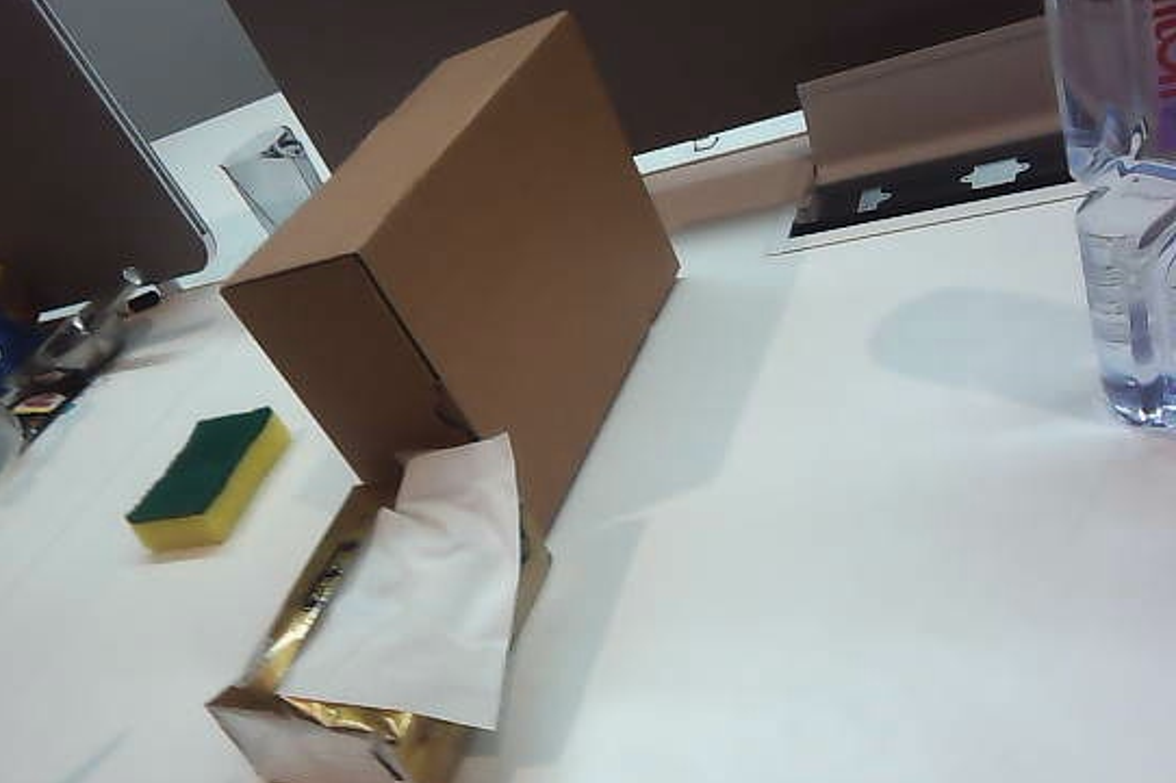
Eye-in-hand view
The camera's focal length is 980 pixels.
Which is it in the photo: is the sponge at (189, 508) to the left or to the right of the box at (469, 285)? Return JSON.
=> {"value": "left"}
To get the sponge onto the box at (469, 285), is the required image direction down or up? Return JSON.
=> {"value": "up"}
